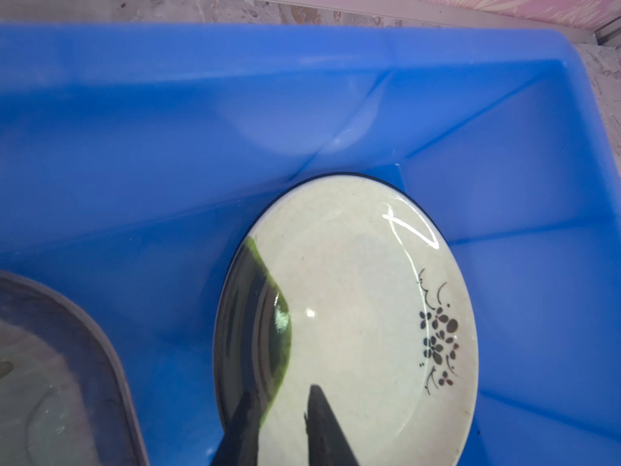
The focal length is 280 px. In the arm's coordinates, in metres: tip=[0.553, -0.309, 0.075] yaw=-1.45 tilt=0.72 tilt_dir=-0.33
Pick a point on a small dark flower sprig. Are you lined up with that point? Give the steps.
Small dark flower sprig: at (434, 347)
Where the gripper would land if lowered vertically: (260, 381)
Gap right in the image ≈ 0.106 m
Gap up in the image ≈ 0.004 m
Image right, in the arm's axes = (cos(yaw), sin(yaw)) = (cos(-1.45), sin(-1.45)) = (0.121, -0.993)
Image up, in the arm's axes = (-sin(yaw), cos(yaw)) = (0.993, 0.121)
Move = gap right · image right + gap up · image up = 0.106 · (0.121, -0.993) + 0.004 · (0.993, 0.121) = (0.017, -0.105) m
Goal = tip + move = (0.553, -0.309) + (0.017, -0.105) = (0.570, -0.414) m
Distance to move = √(0.017² + (-0.105)²) = 0.106 m
Lined up (within 0.02 m)? 0.106 ≥ 0.02, so no
